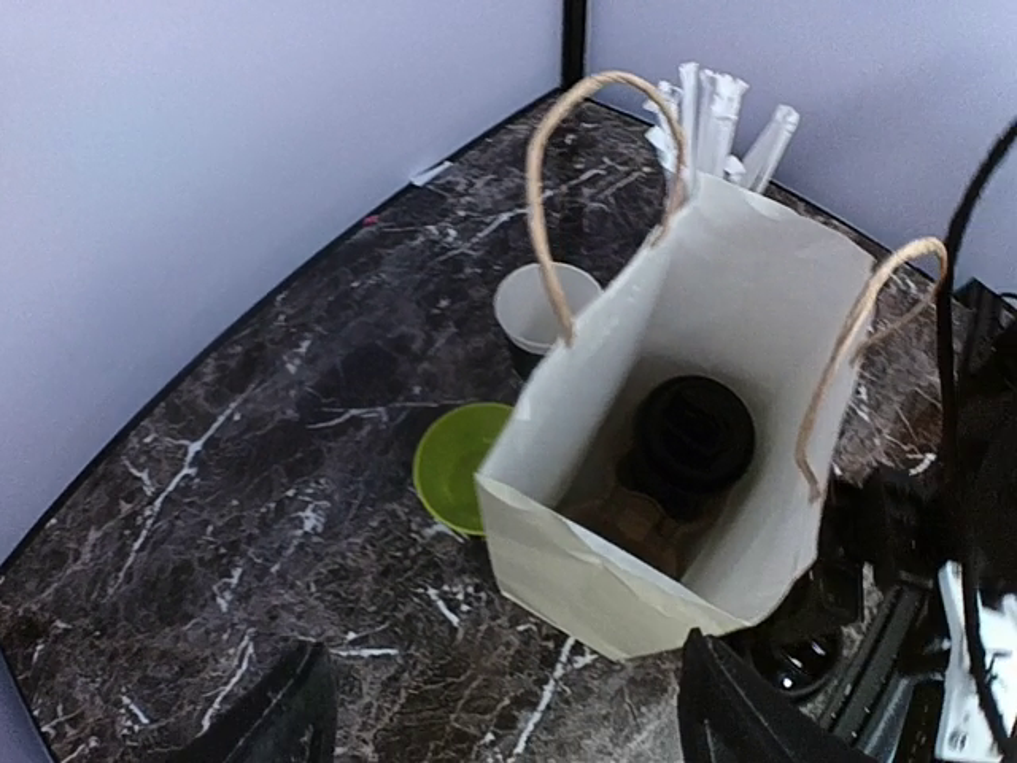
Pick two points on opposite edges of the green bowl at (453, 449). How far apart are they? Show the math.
Actual size ≈ 10.2 cm
Edge pixels: (442, 522), (469, 404)
Apparent size = √((469 - 442)² + (522 - 404)²) = 121 px
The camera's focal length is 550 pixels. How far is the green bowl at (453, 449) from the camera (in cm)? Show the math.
Distance from the camera = focal length · actual size / apparent size = 550 · 10.2 / 121 = 46.4 cm
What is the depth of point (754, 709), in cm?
6.3
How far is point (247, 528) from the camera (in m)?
0.461
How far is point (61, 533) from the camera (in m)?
0.459
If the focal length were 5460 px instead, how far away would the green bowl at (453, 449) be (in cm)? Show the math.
Distance from the camera = focal length · actual size / apparent size = 5460 · 10.2 / 121 = 460.3 cm
